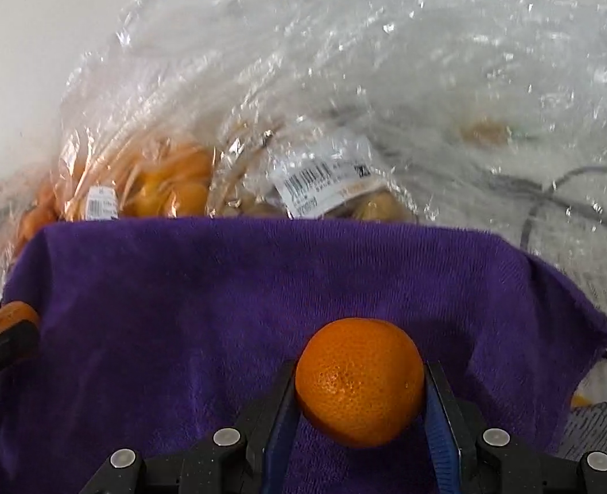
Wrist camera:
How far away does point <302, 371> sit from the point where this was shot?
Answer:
Around 0.101 meters.
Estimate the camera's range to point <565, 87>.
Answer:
Around 0.142 meters.
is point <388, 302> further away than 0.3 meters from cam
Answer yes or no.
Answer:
No.
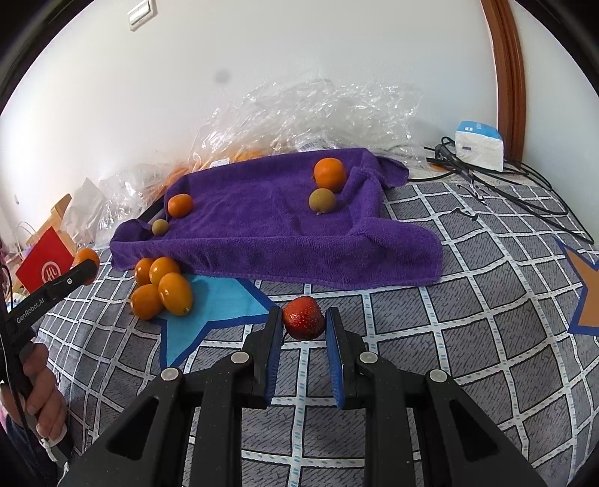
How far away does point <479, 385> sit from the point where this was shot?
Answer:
Around 0.086 meters.
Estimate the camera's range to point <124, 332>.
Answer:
Around 0.165 meters.
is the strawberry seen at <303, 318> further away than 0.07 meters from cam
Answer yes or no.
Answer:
Yes.
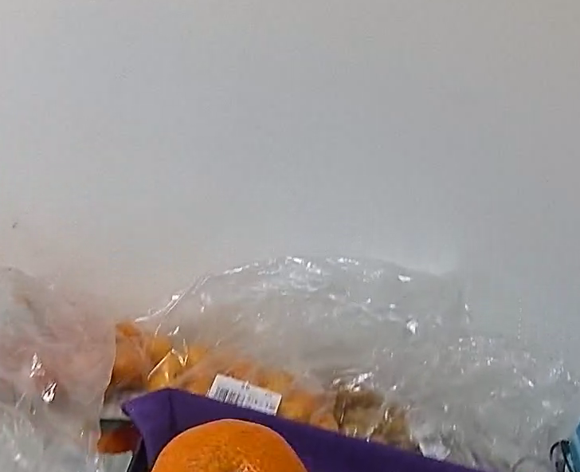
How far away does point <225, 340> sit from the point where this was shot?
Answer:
Around 0.404 meters.
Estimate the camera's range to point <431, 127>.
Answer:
Around 0.469 meters.
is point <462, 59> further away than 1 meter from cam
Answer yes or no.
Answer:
No.
